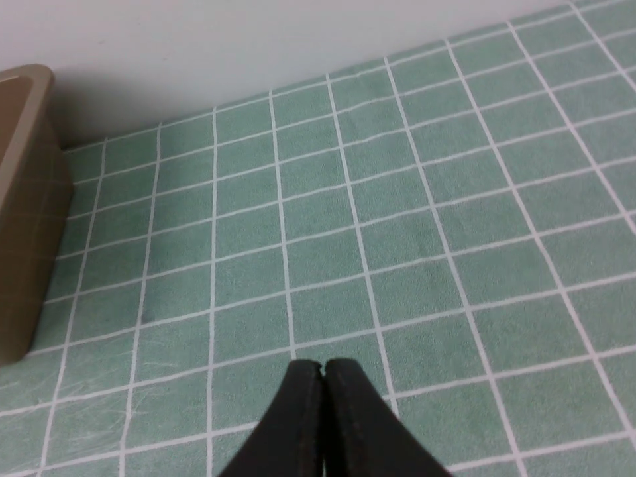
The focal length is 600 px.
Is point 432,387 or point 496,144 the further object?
point 496,144

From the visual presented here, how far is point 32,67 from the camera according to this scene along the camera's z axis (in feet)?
1.416

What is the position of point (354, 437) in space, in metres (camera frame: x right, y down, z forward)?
(0.005, 0.028, 0.085)

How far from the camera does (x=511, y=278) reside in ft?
1.077

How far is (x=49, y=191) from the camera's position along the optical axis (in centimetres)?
42.4

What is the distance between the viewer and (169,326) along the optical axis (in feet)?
1.189

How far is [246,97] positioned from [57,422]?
0.953 feet

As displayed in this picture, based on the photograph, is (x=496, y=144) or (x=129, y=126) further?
(x=129, y=126)

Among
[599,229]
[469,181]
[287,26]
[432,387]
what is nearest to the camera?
[432,387]

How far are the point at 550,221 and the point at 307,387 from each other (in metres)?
0.283

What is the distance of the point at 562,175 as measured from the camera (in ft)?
1.208

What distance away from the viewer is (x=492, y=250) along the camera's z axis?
344 mm

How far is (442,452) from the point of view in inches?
10.84

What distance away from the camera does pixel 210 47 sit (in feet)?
1.552

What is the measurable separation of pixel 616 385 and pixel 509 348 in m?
0.049

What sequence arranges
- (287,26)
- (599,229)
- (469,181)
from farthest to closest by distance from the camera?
(287,26) > (469,181) > (599,229)

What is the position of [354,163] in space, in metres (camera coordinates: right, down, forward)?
(0.025, -0.052, 0.419)

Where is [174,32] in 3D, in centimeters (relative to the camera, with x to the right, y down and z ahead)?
(-11.0, -15.8, 46.1)

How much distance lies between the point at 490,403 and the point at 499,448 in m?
0.021

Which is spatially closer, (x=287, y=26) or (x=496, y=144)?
(x=496, y=144)

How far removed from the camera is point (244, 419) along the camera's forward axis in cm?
31.0

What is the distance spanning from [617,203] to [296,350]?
0.198 m

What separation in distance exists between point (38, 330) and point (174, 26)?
243 mm
